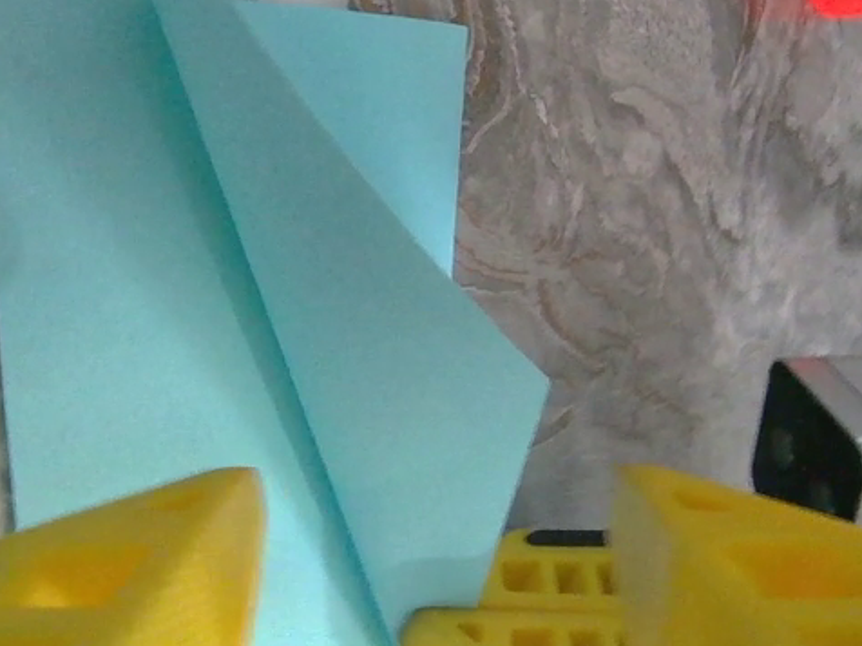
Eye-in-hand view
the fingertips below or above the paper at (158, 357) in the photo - below
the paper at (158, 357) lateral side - left
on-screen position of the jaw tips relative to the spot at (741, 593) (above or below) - above
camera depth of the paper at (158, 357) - 12.7 centimeters
